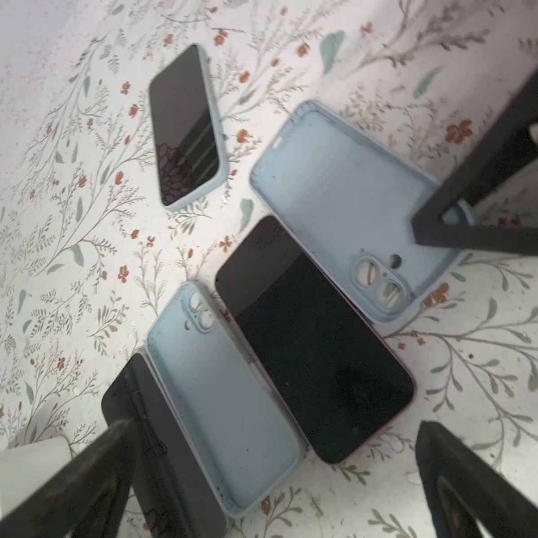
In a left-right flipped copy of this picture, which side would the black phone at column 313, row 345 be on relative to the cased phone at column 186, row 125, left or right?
left

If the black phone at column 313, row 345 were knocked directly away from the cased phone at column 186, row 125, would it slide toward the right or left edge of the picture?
right

